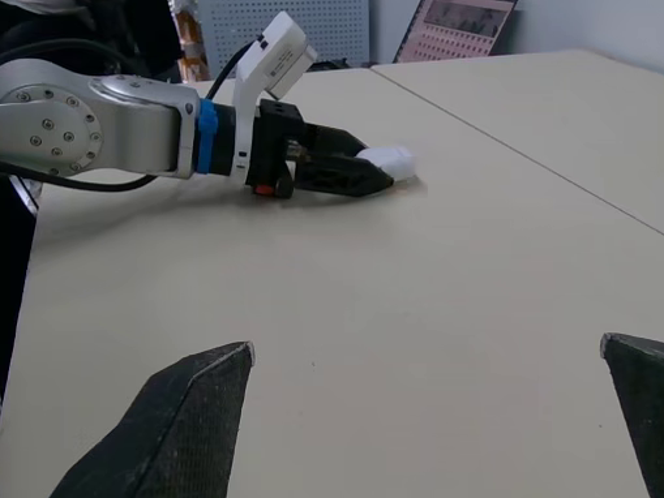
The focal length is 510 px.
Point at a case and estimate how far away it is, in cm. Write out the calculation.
Location: (389, 159)
Edge pixels: (373, 147), (415, 174)
Span in the image = sqrt((415 - 373)^2 + (174 - 147)^2) = 50 px
Physical span ≈ 4.0 cm
Distance = focal length * physical span / span in the image = 510 * 4.0 / 50 = 40.8 cm
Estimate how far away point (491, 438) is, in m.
0.215
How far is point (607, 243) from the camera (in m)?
0.348
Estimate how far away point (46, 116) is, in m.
0.297
